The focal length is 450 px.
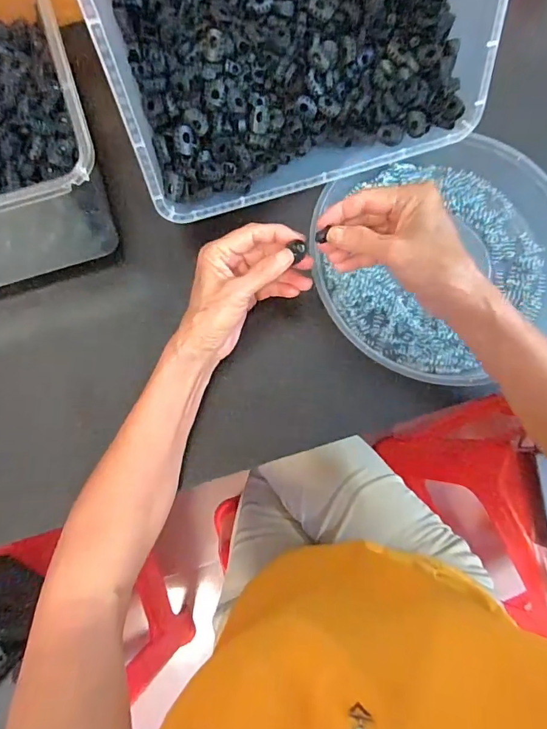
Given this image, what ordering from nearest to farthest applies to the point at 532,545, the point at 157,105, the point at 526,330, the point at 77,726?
the point at 77,726 → the point at 526,330 → the point at 157,105 → the point at 532,545

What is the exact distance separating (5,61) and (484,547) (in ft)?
4.216

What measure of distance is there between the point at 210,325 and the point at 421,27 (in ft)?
1.009

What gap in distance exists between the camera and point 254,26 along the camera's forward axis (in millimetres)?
378

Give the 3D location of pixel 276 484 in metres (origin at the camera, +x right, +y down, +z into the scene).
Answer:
(0.004, 0.147, 0.550)

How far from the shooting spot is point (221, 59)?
0.373 m

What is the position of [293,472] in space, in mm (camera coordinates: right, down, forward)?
(25, 132, 546)

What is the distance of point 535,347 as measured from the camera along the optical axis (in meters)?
0.305

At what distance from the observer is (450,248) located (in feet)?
0.994

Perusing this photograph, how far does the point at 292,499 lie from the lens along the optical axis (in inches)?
21.42

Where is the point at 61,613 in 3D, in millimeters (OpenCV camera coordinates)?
(-142, 167, 300)

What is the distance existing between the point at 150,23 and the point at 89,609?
42.9 cm

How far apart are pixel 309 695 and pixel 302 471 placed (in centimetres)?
29.3

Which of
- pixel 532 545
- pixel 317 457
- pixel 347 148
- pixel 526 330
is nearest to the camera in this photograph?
pixel 526 330

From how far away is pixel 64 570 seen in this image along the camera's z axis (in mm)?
314

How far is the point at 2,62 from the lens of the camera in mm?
389

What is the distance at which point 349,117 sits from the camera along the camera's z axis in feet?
1.333

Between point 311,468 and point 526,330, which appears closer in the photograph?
point 526,330

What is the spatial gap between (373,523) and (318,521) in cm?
6.4

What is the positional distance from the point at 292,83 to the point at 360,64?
0.207 feet

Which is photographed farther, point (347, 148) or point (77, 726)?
point (347, 148)

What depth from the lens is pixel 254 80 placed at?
1.280 feet
